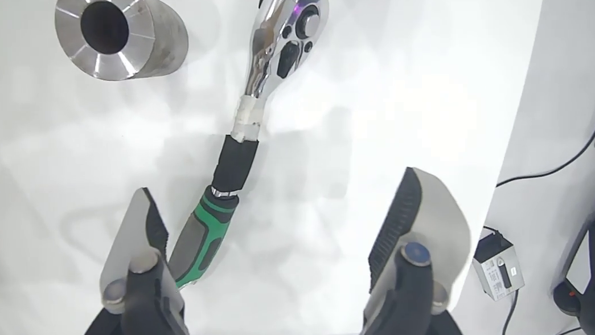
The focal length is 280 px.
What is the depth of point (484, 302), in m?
1.146
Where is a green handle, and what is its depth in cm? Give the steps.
Location: (201, 235)
Endpoints: (183, 229), (218, 247)
Size in pixels = √((218 − 183)² + (247 − 229)²) = 39 px
True size ≈ 2.4 cm
Distance from the camera = focal length × true size ÷ size in pixels = 280 × 2.4 ÷ 39 = 17.2 cm
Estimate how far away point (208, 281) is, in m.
0.214
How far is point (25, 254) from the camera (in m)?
0.196
